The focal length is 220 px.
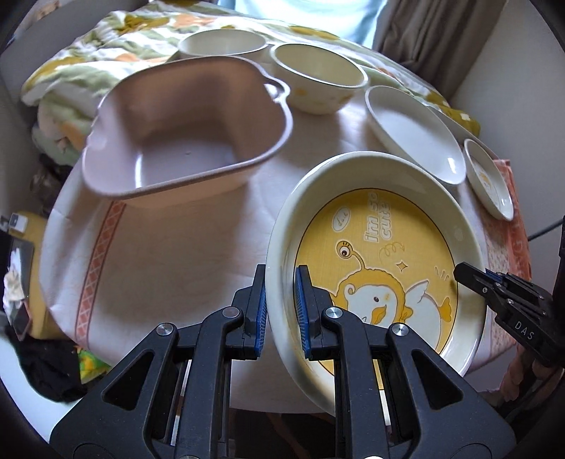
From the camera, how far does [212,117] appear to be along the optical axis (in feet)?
0.633

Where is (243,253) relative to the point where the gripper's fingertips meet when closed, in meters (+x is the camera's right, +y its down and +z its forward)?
(-0.026, -0.009, 0.018)

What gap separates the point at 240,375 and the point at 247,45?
349 millimetres

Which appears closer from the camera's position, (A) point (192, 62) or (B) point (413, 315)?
(B) point (413, 315)

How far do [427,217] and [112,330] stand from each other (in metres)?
0.270

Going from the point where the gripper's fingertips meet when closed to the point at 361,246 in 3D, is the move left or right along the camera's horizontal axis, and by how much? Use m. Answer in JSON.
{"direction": "right", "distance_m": 0.054}

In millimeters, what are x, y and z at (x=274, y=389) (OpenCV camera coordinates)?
(-5, 114, 110)

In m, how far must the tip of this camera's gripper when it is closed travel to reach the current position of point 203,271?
0.053

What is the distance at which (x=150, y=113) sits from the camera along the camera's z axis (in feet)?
0.551

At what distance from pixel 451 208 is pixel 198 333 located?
8.22 inches

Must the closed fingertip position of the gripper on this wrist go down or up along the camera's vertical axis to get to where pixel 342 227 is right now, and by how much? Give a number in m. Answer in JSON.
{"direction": "up", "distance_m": 0.028}

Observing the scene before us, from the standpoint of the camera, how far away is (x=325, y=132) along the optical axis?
0.722 feet

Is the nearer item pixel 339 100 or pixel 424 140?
pixel 339 100

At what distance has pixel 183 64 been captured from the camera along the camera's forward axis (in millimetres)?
152

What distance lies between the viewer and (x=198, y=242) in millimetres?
145

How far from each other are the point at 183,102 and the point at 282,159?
11.6cm

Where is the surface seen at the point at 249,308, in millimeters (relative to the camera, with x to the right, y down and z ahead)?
(-13, 36, 81)

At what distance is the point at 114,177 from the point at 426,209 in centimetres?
25.9

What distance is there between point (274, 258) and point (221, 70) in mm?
179

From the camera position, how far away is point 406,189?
0.546ft

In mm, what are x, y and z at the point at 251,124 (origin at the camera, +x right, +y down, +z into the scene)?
(-25, -74, 163)

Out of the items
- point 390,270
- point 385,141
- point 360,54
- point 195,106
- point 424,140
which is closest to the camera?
point 390,270

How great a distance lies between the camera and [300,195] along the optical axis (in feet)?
0.386

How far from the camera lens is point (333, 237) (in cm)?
13.8

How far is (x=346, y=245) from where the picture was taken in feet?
0.454

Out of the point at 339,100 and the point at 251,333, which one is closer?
the point at 251,333

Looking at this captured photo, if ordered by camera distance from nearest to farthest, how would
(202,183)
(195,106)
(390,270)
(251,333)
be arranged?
1. (251,333)
2. (202,183)
3. (390,270)
4. (195,106)
